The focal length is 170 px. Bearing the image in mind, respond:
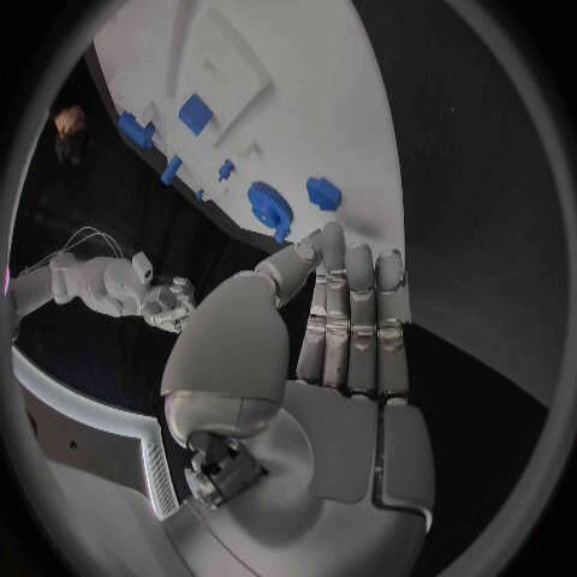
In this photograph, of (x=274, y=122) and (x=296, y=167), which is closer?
(x=274, y=122)

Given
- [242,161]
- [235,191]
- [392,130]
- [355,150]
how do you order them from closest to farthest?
[392,130] < [355,150] < [242,161] < [235,191]

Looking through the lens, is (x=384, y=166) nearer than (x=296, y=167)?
Yes

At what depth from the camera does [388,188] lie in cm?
8.3

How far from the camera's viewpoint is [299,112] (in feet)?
0.241

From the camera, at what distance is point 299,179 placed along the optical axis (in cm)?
12.7

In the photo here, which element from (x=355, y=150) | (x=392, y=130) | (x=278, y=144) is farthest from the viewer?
(x=278, y=144)

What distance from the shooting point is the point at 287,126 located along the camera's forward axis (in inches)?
3.40

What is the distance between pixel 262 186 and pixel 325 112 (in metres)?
0.104

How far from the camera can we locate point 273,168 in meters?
0.133

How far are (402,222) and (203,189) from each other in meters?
0.310

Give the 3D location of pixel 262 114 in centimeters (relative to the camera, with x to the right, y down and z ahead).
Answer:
(-1.9, -9.4, 8.6)

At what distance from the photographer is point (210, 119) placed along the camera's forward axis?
0.295 ft

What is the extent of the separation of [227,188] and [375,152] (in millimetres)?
221

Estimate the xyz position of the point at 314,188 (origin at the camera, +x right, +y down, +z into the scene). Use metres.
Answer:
(0.017, -0.059, 0.110)

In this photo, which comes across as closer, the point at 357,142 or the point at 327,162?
the point at 357,142

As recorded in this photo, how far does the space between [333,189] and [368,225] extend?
0.039m

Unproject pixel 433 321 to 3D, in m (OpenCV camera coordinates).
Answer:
(0.201, 0.037, 0.180)

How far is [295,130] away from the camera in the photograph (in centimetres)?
8.7

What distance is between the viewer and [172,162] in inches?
6.94

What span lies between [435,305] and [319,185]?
0.575 ft

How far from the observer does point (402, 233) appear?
10.5 centimetres

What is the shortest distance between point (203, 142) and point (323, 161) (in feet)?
0.435
